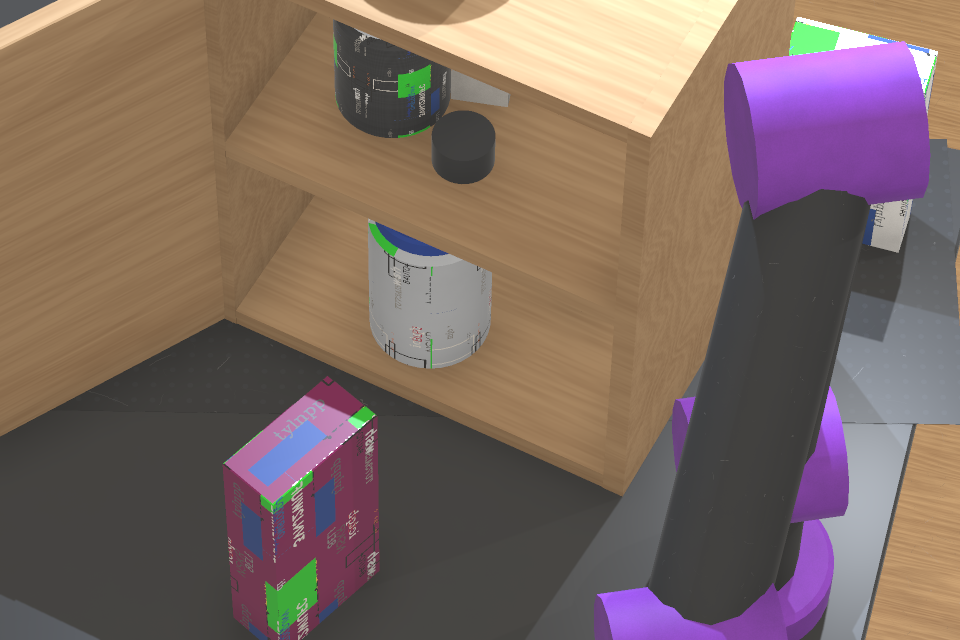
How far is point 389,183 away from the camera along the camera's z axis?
2584 millimetres

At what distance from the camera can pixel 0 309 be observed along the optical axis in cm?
260.1

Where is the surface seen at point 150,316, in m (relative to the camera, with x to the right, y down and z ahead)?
(-0.219, -0.002, 2.710)

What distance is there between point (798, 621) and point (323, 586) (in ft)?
0.999

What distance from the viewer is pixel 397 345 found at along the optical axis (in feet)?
8.897

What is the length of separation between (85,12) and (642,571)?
0.540 m

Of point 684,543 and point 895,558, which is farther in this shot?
point 895,558

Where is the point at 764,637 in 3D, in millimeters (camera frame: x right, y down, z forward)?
(153, 170, 2188)

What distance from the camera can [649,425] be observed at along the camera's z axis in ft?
8.793

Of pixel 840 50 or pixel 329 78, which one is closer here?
pixel 840 50

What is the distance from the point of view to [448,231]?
100.91 inches

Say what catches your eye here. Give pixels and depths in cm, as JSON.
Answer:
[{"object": "cylinder", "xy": [463, 147], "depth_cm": 257.0}]

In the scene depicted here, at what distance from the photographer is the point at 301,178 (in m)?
2.589

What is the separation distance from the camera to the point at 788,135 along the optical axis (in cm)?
214.6

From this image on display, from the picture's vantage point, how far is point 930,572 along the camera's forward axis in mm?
3643

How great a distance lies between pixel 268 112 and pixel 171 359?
0.221 metres

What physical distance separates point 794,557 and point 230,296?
430 millimetres

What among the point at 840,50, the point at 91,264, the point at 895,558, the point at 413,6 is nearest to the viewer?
the point at 840,50
